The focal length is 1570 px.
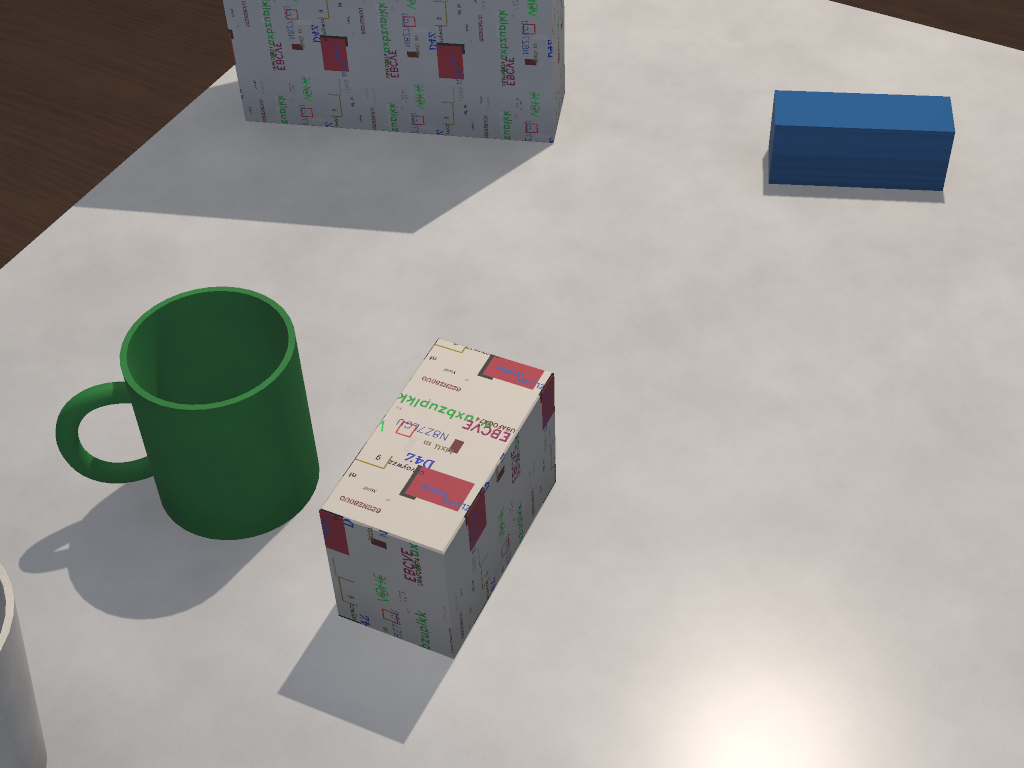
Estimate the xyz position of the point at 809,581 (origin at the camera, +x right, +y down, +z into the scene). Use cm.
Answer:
(13.4, 8.9, 70.7)

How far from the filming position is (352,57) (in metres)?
0.912

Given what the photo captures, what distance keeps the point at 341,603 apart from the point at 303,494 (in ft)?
0.230

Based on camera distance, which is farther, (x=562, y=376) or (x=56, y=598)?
(x=562, y=376)

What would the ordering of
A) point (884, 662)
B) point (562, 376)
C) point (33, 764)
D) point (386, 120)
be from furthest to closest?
1. point (386, 120)
2. point (562, 376)
3. point (884, 662)
4. point (33, 764)

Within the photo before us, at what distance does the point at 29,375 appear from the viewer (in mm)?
813

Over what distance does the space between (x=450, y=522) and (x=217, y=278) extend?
0.930 feet

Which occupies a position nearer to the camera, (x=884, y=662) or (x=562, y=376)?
(x=884, y=662)

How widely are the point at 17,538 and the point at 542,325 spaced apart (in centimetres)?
28.3

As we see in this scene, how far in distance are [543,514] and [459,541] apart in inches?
4.01

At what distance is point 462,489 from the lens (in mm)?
652

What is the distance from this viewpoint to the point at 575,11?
1.032 metres

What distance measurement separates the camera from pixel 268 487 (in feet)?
2.351

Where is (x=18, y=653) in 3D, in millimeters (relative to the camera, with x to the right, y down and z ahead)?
(-186, 101, 591)

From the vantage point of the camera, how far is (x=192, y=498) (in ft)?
2.346

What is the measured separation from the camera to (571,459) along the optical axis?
762mm

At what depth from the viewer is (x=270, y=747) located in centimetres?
65.6
